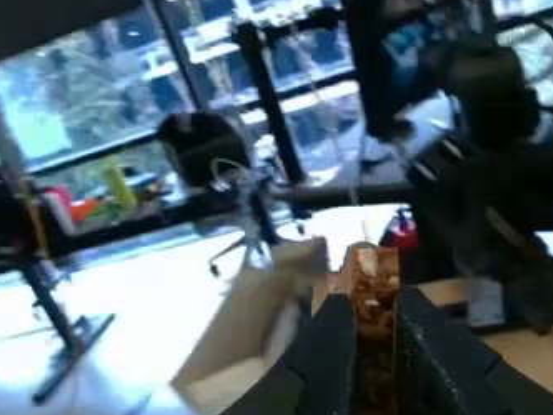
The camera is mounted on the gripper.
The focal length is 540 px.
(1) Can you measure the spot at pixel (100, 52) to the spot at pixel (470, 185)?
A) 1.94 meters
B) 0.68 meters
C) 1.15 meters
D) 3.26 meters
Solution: D)
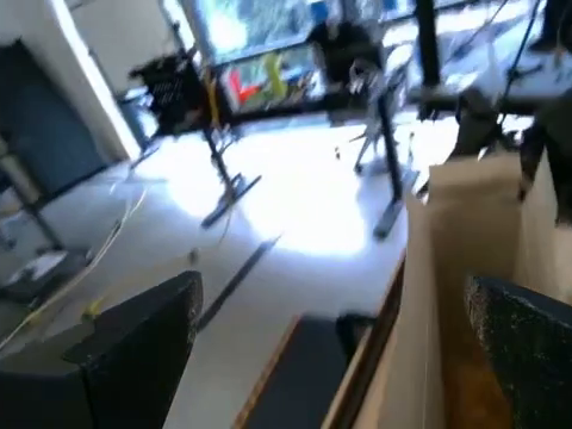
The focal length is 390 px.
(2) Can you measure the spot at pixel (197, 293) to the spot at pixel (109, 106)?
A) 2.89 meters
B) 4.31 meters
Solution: B)
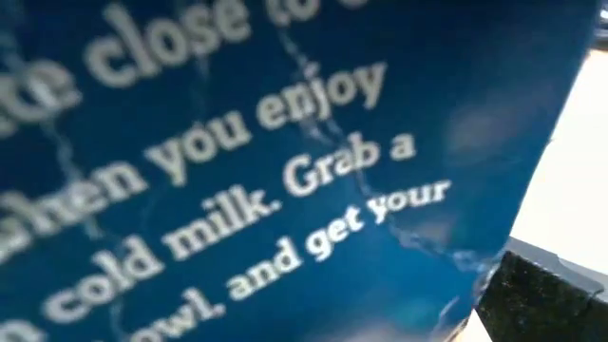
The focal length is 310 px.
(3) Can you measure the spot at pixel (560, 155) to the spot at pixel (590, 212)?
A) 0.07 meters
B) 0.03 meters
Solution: A)
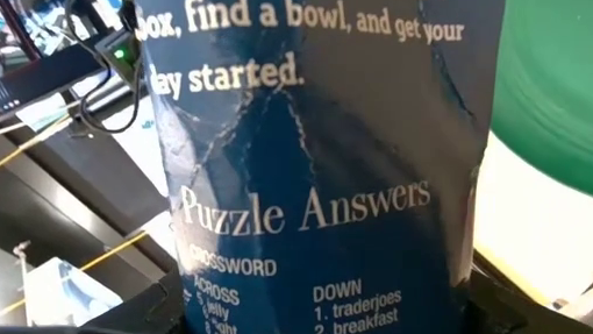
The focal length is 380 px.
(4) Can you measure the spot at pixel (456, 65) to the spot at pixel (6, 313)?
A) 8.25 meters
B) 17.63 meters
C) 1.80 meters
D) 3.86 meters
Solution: D)
